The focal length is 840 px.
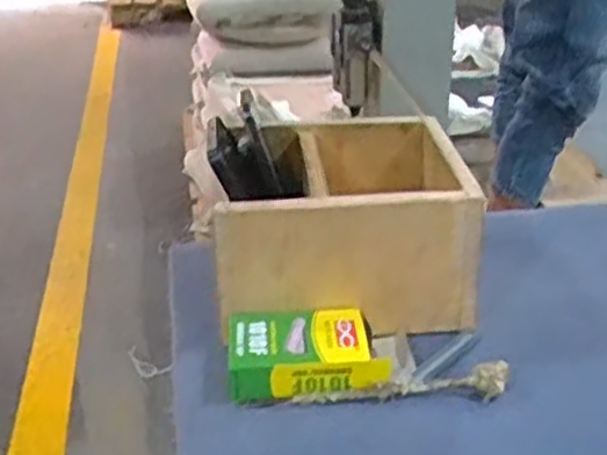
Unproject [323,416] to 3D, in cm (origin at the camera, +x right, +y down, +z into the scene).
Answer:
(1.5, 14.3, 63.9)

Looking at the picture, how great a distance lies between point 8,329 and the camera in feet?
6.84

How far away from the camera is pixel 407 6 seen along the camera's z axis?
135.8cm

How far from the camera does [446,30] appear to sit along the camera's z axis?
1362 millimetres

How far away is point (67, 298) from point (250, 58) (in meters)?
0.86

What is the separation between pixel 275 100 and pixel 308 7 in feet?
1.49

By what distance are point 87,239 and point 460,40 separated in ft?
4.54

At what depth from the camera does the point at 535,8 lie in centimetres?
142.0

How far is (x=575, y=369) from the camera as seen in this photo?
706mm

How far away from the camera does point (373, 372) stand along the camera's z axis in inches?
26.05

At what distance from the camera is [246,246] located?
674 millimetres

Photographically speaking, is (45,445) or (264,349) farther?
(45,445)

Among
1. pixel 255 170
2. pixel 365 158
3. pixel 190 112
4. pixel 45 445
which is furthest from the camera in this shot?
pixel 190 112

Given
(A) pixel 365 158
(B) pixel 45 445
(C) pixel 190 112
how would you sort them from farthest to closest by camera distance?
1. (C) pixel 190 112
2. (B) pixel 45 445
3. (A) pixel 365 158

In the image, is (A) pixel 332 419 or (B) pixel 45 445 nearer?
(A) pixel 332 419

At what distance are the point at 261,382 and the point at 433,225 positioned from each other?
18.9 centimetres

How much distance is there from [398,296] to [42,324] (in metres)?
1.54

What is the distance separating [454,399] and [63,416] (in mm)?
1279

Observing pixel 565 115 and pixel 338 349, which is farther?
pixel 565 115

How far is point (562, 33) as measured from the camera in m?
1.44

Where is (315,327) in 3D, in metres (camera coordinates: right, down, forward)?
(0.010, 0.083, 0.693)

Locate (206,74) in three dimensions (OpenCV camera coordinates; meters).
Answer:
(-0.290, -0.456, 2.530)

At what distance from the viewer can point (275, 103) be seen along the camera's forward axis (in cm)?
216.4
